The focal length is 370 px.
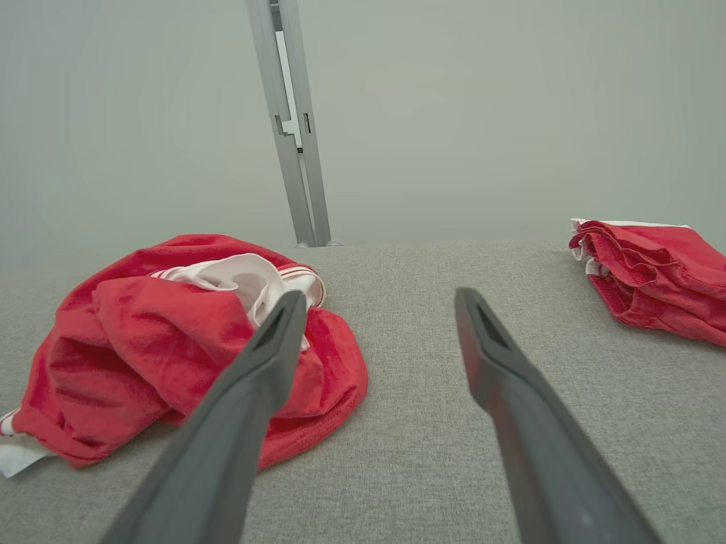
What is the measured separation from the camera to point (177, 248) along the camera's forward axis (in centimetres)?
28.7

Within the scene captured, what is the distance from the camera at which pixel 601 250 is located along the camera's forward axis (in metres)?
0.328

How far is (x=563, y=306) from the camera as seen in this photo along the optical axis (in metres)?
0.324

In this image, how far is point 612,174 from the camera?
0.689 metres

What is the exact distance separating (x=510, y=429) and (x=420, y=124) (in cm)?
68.0

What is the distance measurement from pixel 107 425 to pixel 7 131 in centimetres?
87.0

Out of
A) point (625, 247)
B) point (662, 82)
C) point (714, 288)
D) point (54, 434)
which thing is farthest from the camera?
point (662, 82)

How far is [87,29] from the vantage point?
64.3 centimetres

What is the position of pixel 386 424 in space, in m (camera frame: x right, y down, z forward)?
(0.015, 0.096, 0.235)

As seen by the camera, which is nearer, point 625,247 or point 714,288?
point 714,288

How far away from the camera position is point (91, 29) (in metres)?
0.642

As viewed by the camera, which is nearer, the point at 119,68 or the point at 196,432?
the point at 196,432

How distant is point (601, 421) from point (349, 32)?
0.651 metres

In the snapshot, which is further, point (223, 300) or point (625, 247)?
point (625, 247)

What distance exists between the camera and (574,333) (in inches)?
11.52

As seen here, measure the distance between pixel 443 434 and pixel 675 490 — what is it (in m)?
0.122

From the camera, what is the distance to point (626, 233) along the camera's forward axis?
0.312 m

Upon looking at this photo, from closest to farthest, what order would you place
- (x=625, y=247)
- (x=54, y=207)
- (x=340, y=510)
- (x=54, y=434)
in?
(x=340, y=510) → (x=54, y=434) → (x=625, y=247) → (x=54, y=207)

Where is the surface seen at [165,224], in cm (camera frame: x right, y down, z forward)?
(-43.3, -10.4, 82.1)

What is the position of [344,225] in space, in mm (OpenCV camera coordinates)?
(-38, -98, 789)

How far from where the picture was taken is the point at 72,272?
49.2cm

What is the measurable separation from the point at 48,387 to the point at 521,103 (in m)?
0.730

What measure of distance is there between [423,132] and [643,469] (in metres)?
0.608
